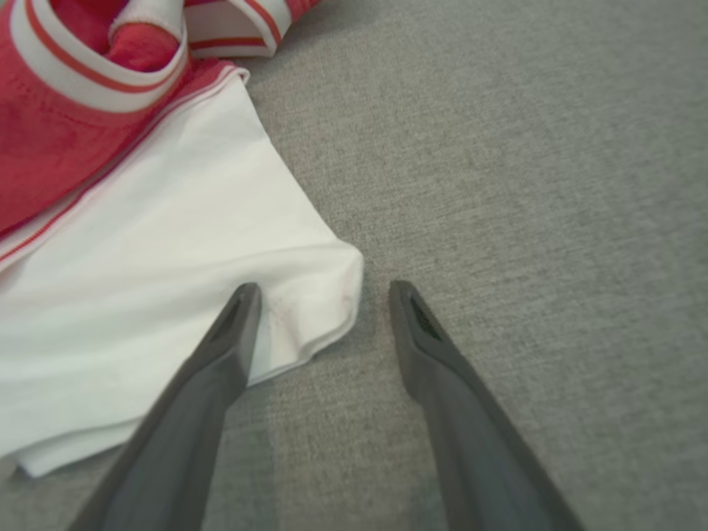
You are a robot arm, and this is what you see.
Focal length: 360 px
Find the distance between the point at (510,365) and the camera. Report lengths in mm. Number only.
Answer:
92
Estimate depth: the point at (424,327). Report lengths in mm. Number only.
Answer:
90
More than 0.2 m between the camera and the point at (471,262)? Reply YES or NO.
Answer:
NO.
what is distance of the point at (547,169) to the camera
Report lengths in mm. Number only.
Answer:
118
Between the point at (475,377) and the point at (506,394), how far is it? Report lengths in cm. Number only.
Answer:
1.6
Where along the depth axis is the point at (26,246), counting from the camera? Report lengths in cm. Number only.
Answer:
10.5
